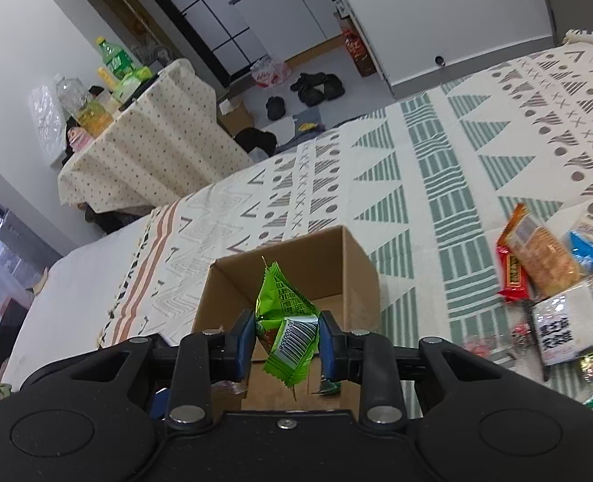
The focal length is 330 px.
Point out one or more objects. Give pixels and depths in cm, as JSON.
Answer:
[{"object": "green snack packet", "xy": [285, 323], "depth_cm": 13.1}, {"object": "bedspread", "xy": [458, 156], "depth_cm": 39.9}]

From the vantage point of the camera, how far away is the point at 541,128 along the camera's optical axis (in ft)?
1.11

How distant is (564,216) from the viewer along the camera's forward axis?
0.864 ft

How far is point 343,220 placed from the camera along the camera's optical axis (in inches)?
17.58

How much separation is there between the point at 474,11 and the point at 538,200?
4.322ft

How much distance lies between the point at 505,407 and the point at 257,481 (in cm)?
4.9

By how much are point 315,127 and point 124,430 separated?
1705 millimetres

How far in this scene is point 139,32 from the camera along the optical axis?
252.5cm

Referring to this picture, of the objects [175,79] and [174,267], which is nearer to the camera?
[174,267]

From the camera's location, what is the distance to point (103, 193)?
84.1cm

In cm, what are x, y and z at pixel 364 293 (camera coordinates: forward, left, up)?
(27.2, -5.6, -4.4)

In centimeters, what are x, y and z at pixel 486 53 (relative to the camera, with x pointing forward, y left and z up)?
(118.0, -88.3, 85.5)

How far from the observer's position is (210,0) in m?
2.45

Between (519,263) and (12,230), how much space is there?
2.47 m

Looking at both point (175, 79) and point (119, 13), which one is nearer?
point (175, 79)

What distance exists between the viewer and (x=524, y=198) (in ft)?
1.00

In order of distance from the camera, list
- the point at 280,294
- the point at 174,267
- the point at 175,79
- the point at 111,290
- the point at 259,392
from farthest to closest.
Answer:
the point at 175,79 > the point at 111,290 > the point at 174,267 > the point at 259,392 > the point at 280,294

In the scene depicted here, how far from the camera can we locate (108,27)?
1375 mm
